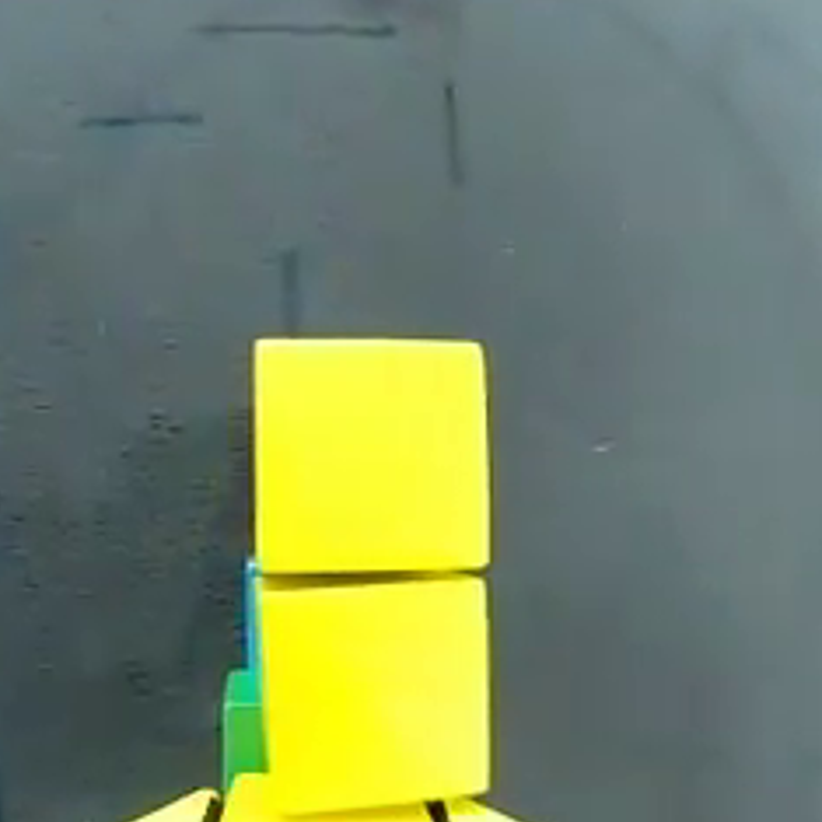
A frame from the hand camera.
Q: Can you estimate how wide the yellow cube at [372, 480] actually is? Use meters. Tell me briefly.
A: Around 0.030 m, I'd say.
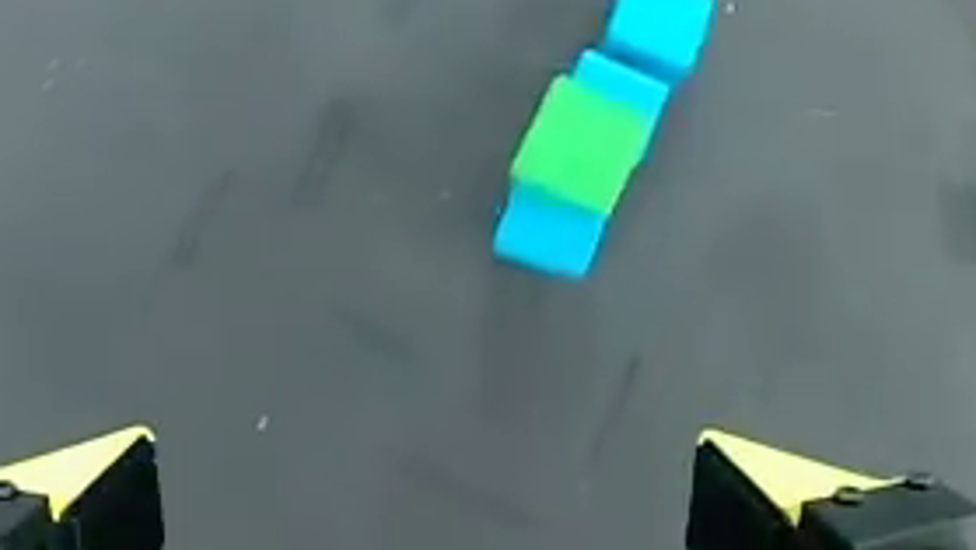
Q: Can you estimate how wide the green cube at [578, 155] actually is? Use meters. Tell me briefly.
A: Around 0.030 m, I'd say.
